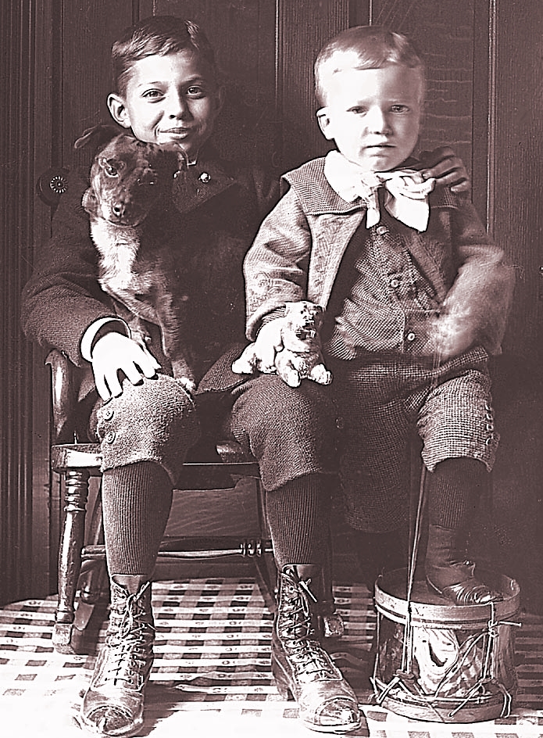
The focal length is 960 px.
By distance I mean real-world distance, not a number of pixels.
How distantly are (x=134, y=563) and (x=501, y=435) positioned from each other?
0.64 m

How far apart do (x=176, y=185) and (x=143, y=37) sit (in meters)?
0.24

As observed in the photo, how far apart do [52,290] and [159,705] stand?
0.66 meters

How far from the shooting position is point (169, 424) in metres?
1.39

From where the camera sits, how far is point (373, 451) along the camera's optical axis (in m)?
1.50

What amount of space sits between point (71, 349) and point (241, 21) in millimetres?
586

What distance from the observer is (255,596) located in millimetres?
1695

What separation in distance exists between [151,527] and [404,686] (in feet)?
1.41

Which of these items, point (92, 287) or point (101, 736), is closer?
point (101, 736)

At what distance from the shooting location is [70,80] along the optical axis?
5.09 feet

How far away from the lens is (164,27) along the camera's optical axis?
1.51 meters

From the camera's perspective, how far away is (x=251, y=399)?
145cm

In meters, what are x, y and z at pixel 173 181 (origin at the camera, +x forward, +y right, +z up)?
(1.51, -0.16, 0.30)

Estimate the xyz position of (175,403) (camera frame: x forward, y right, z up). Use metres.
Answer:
(1.40, -0.14, -0.05)

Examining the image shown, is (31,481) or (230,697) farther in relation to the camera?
(31,481)

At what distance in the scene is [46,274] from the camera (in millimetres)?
1551

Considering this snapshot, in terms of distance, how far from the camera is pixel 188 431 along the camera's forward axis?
1409 millimetres

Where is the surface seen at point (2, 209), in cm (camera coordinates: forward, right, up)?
(161, -45, 27)

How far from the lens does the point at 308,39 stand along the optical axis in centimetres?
151

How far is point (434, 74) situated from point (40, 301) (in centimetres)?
73
